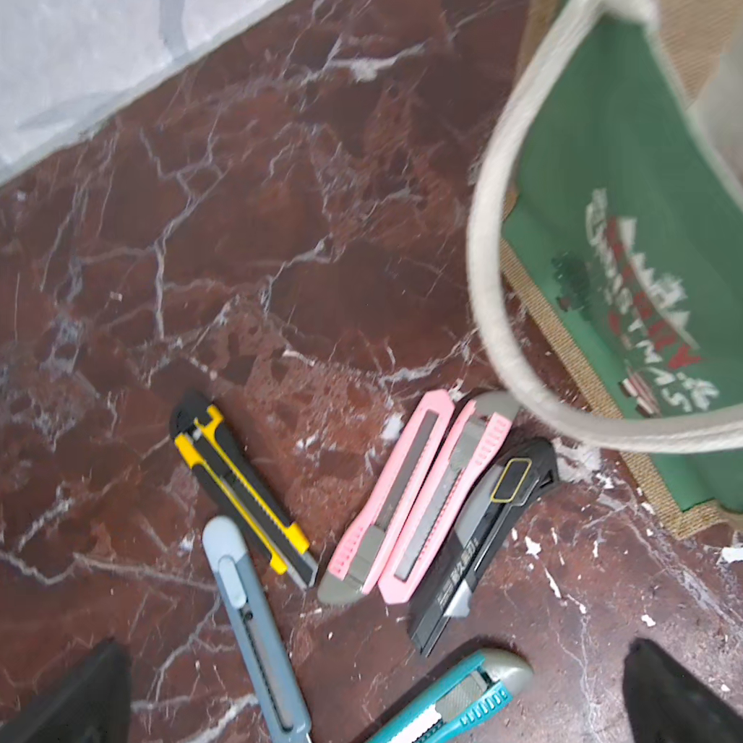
> Turn this picture through a full turn: is the black-and-yellow art knife at pixel [204, 438] then on the left or right of it?
left
> Imagine arms parked at each side of the frame. Which arm, left or right, would need to stretch more to reach the black-and-yellow art knife at pixel [204, 438]?
right
> In the camera's view, which direction should the gripper travel to get farther from the teal plastic art knife at pixel [488, 679], left or right?
left
